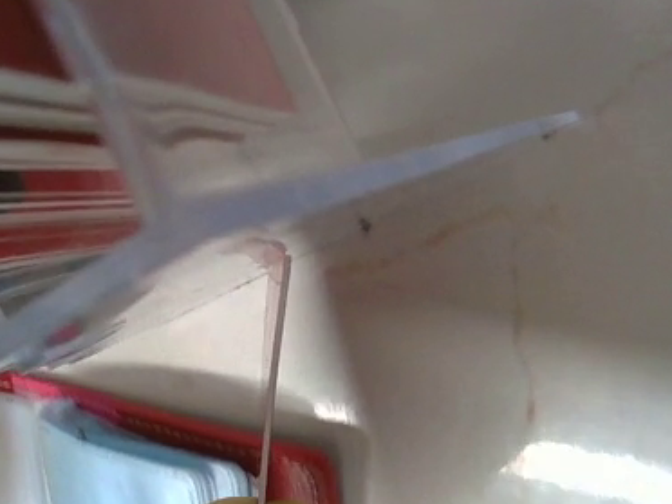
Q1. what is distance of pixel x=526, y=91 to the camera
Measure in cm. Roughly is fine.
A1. ~11 centimeters

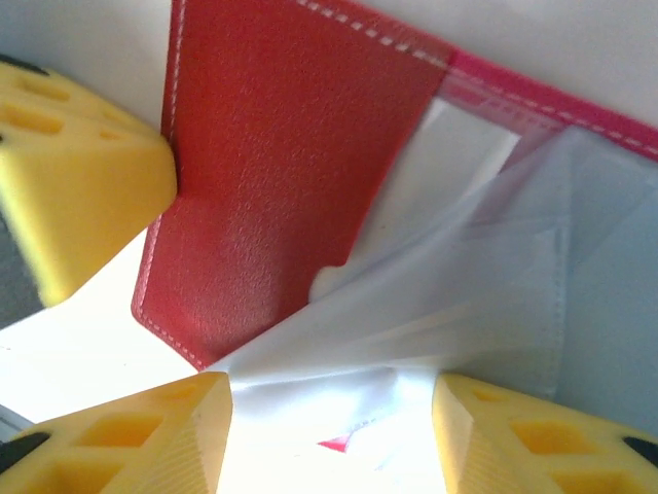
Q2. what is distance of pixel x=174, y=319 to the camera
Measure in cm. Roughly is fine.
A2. ~13 centimeters

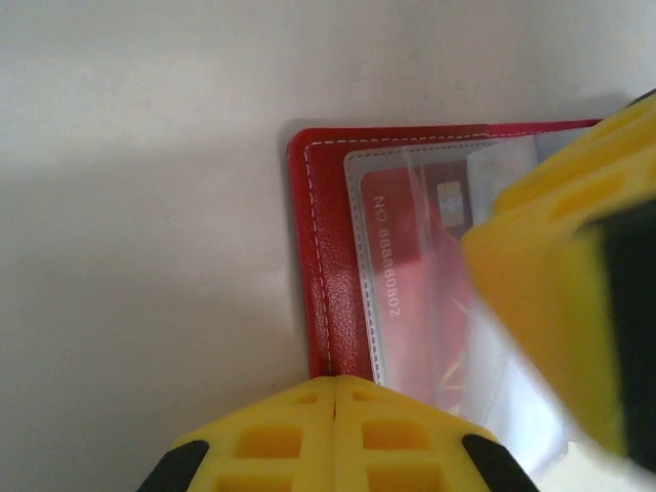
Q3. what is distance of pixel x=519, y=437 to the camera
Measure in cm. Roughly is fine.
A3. ~11 centimeters

